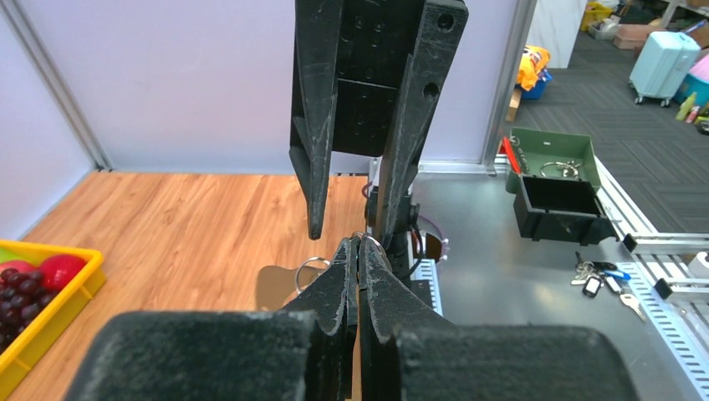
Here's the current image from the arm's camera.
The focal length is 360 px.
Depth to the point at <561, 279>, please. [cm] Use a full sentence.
Looking through the camera, the point at <561, 279> is about 64.0 centimetres away.

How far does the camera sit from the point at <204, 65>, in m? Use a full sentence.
The estimated depth of the point at <204, 65> from the camera is 0.790 metres.

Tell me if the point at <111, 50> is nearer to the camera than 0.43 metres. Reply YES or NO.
NO.

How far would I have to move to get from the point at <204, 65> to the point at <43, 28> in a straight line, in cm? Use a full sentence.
The distance of the point at <204, 65> from the point at <43, 28> is about 33.2 centimetres.

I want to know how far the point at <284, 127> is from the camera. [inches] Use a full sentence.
The z-distance from the camera to the point at <284, 127> is 34.8 inches.

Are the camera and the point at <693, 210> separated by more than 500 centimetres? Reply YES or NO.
NO.

